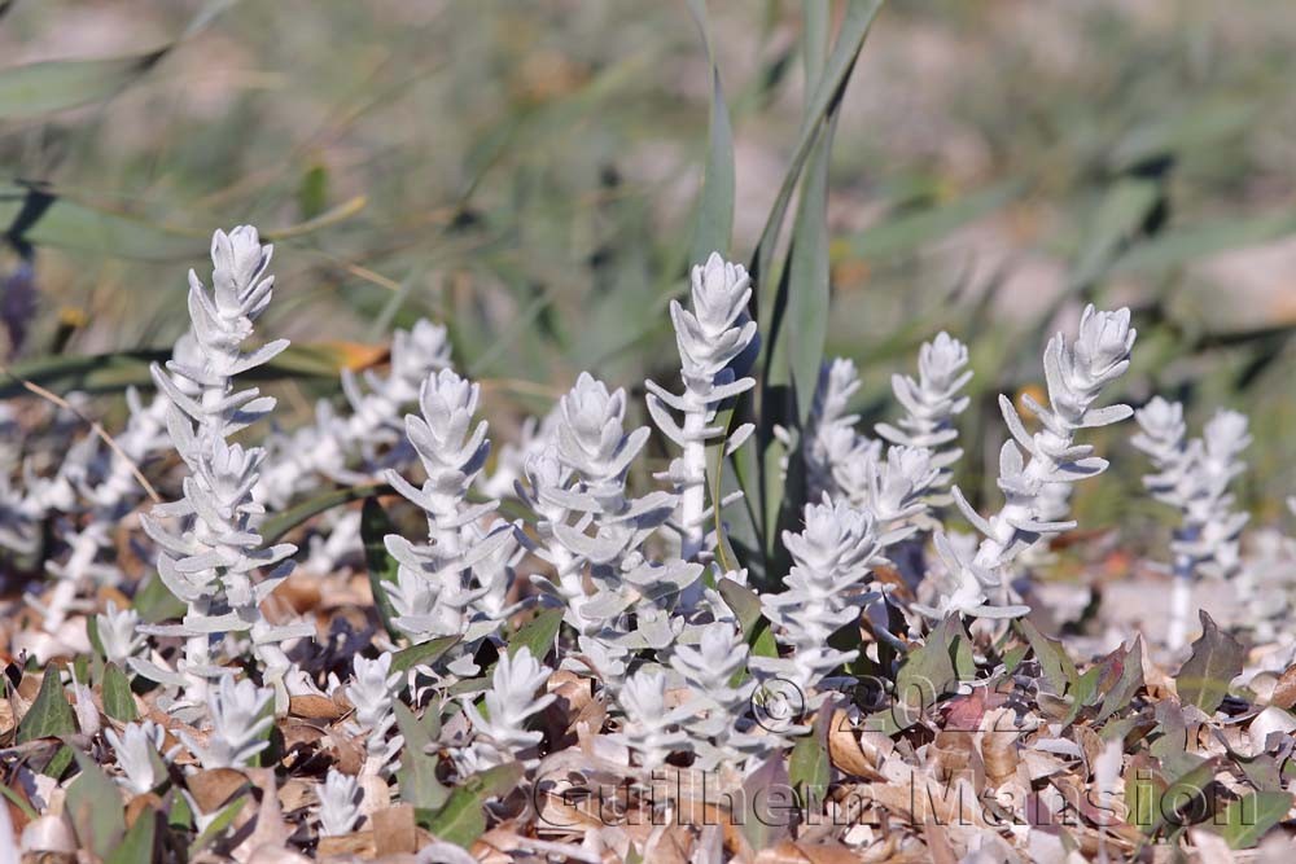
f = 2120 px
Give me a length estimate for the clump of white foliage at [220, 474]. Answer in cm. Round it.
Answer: approximately 13 centimetres
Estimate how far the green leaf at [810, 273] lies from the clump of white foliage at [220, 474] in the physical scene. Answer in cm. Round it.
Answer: approximately 22 centimetres
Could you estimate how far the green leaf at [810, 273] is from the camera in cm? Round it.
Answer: approximately 68 centimetres
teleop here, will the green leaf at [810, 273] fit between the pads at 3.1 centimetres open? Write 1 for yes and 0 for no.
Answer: 1
